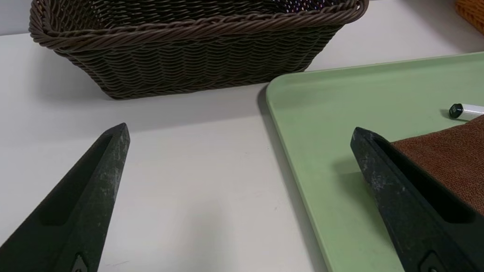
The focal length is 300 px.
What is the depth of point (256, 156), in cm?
28.6
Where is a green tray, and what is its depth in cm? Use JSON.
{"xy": [391, 98], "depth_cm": 32.5}
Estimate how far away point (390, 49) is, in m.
0.385
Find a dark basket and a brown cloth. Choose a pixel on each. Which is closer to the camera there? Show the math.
Dark basket: pixel (166, 33), depth ≈ 23.7 cm
Brown cloth: pixel (464, 153), depth ≈ 20.8 cm
Compare the depths: 20.8 < 23.7
Closer to the camera: brown cloth
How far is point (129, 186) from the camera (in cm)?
26.6
